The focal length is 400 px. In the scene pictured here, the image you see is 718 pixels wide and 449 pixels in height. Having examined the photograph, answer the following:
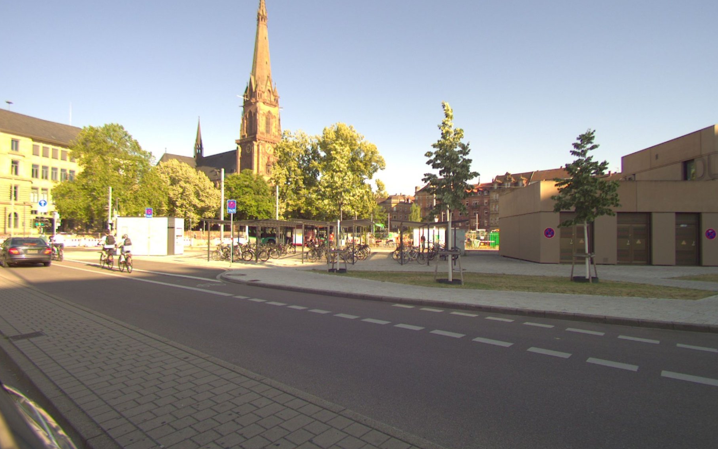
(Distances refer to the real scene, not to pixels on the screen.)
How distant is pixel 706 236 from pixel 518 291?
1744cm

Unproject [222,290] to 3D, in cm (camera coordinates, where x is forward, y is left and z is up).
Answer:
(1087, 376, -177)

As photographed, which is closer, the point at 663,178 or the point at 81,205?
the point at 663,178

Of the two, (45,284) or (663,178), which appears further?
(663,178)

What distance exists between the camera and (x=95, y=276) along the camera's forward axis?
48.7ft

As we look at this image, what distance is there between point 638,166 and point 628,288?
19654mm

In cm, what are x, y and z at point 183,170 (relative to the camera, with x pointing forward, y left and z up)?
(7940, 3537, 1048)

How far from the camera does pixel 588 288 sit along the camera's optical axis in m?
12.9

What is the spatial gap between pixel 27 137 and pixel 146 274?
260 ft

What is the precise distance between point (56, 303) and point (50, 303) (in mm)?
224

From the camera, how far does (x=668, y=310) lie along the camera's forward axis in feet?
26.5

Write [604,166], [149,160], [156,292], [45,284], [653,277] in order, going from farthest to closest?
[149,160] → [653,277] → [604,166] → [45,284] → [156,292]

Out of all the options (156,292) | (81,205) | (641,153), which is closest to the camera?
(156,292)

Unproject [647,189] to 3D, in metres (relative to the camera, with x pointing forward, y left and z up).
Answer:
(21.68, -15.71, 1.88)

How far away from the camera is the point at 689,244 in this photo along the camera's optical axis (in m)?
21.7

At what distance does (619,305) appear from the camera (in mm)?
8691

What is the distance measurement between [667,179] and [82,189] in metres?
81.7

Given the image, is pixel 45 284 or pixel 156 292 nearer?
pixel 156 292

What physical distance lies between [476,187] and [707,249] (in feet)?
56.2

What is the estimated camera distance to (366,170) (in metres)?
67.9

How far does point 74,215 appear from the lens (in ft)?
229

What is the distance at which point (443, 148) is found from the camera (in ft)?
44.6

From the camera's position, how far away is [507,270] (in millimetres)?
19648
